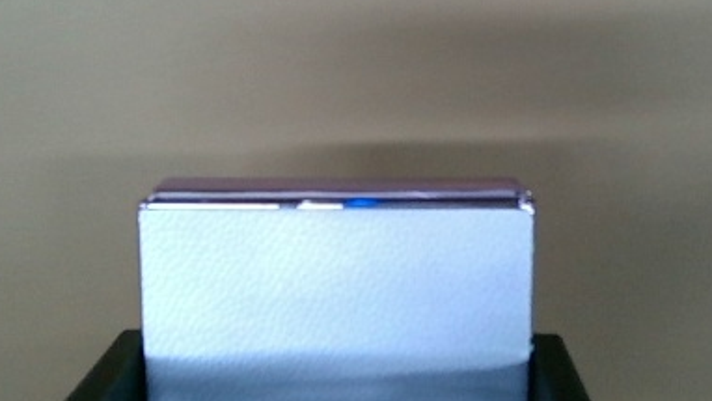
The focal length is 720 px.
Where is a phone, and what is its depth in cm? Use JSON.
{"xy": [340, 327], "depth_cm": 13.6}
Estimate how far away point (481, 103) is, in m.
0.213
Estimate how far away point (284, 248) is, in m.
0.134
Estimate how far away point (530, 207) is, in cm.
13.6
